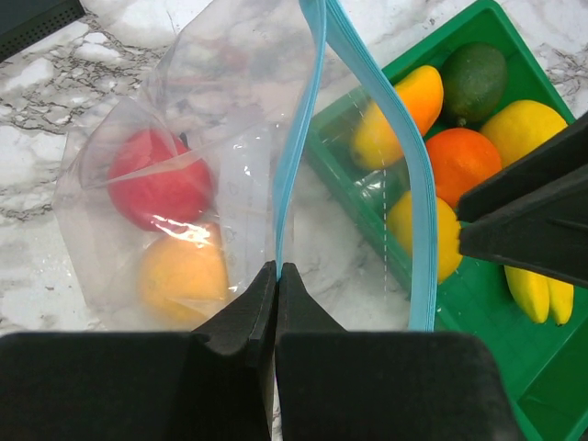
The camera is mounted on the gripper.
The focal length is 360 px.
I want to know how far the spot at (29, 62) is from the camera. 0.297 m
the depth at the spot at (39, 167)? 0.291 m
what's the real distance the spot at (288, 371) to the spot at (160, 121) 0.323 m
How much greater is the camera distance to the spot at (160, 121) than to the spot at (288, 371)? 0.282 m
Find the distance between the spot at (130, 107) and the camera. 0.308 m
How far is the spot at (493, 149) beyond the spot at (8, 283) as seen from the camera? 0.043 m
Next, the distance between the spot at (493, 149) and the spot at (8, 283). 0.421 m
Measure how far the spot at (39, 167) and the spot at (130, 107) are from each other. 0.088 m
